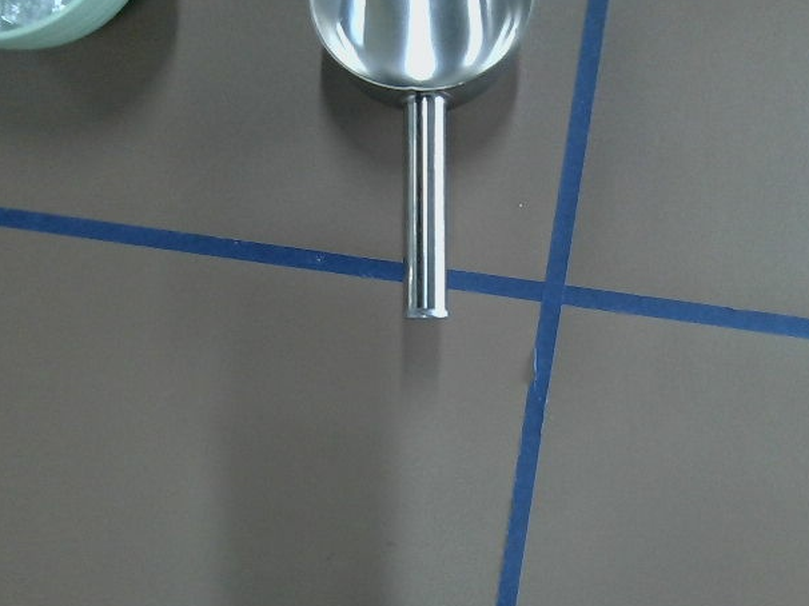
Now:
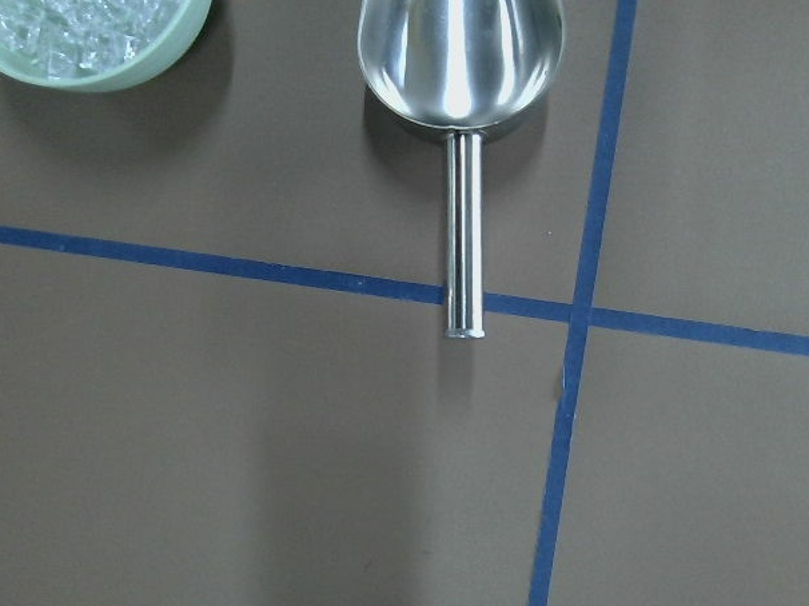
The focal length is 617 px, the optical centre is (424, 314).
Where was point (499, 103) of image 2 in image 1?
[466, 64]
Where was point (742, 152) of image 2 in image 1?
[725, 120]
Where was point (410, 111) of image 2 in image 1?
[367, 71]
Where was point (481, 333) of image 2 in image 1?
[444, 312]
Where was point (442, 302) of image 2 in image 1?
[403, 279]
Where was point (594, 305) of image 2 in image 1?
[568, 282]
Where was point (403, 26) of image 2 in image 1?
out of view
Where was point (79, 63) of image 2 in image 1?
[2, 16]
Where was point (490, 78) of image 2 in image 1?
[456, 37]
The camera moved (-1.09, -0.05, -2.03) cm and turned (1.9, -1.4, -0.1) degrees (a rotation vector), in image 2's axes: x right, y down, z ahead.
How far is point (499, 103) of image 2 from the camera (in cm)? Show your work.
Match in image 1: (466, 64)
Lens distortion: small
Corrected for the turn = (466, 64) rotated by (-1.9, 1.4, 0.1) degrees = (481, 87)
Shift in x = 481 − 499 = -18 px
Pixels from centre = 481 − 424 = 57 px
Depth = (focal length × move right − pixels from centre × move ahead) / shift = (617 × (-1.09) − 57 × (-2.03)) / (-18) = (-672.53 − (-115.71)) / (-18) = -556.82 / (-18) = 30.9 cm
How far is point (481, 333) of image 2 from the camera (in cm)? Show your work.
Match in image 1: (444, 312)
Lens distortion: small
Corrected for the turn = (444, 312) rotated by (-1.9, 1.4, 0.1) degrees = (459, 333)
Shift in x = 459 − 481 = -22 px
Pixels from centre = 459 − 424 = 35 px
Depth = (focal length × move right − pixels from centre × move ahead) / shift = (617 × (-1.09) − 35 × (-2.03)) / (-22) = (-672.53 − (-71.05)) / (-22) = -601.48 / (-22) = 27.3 cm
